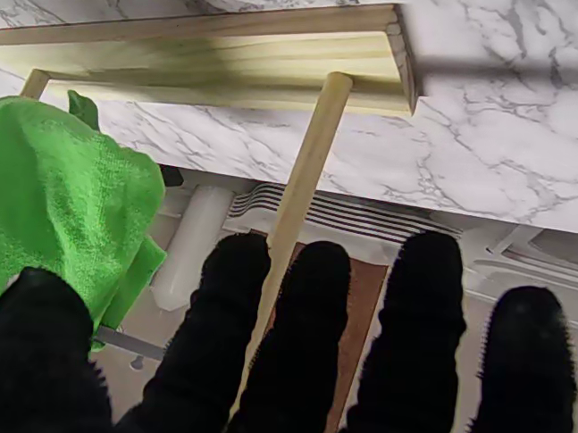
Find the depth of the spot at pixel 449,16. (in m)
Looks like 0.231m.
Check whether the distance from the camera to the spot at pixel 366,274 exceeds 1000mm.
no
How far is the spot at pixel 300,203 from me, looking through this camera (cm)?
Approximately 26.0cm.
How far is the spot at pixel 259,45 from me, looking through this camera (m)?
Roughly 0.267m.
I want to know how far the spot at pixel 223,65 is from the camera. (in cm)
The spot at pixel 223,65 sits about 29.6cm away.
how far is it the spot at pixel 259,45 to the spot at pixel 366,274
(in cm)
Just about 30.6cm.
